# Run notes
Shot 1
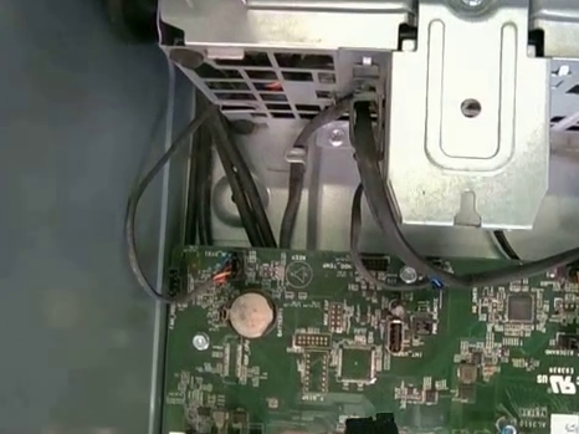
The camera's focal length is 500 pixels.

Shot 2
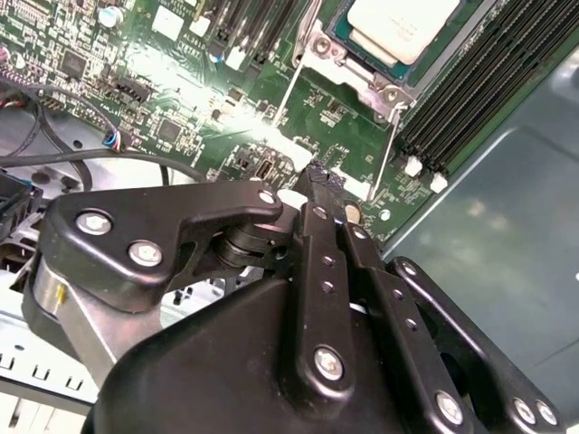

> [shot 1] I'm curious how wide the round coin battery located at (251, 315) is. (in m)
The round coin battery located at (251, 315): about 0.021 m.
